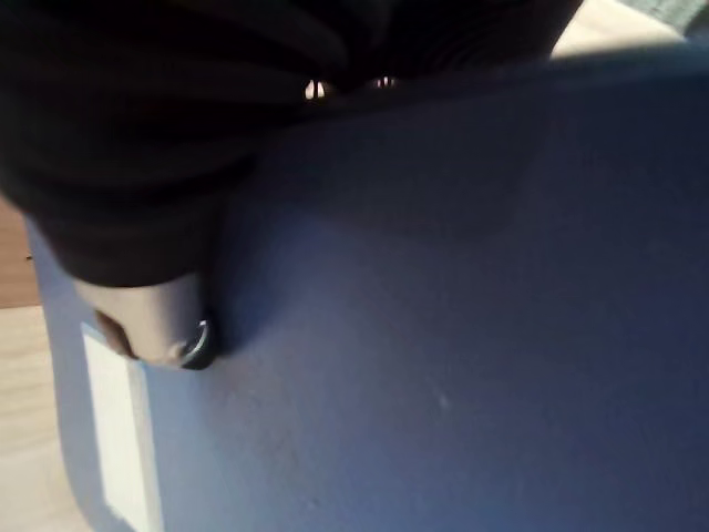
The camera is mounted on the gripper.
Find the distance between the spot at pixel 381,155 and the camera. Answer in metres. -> ~0.060 m
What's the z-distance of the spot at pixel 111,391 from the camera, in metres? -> ~0.166 m
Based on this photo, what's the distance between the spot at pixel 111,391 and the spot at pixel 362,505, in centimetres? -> ~13.9 cm
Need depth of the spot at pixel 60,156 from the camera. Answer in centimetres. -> ~5.4 cm
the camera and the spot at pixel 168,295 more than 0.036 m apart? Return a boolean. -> true
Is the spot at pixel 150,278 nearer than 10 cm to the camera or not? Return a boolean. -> true
